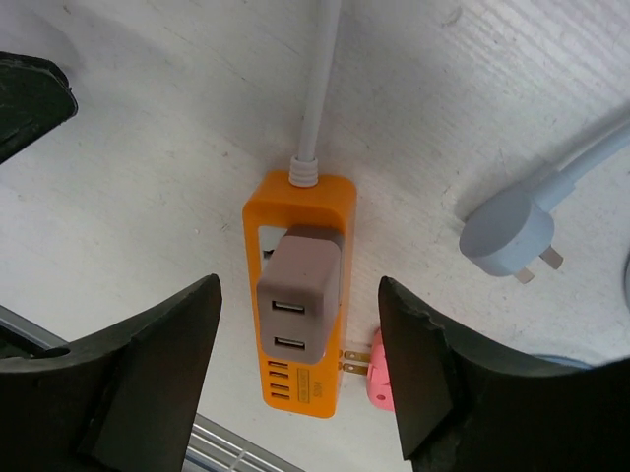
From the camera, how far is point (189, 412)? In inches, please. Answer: 4.5
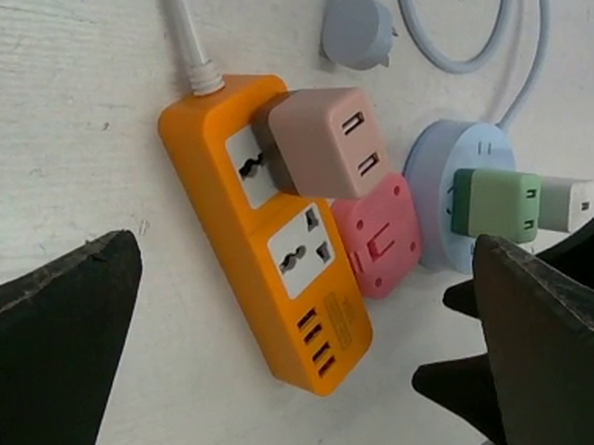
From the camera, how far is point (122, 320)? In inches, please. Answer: 5.7
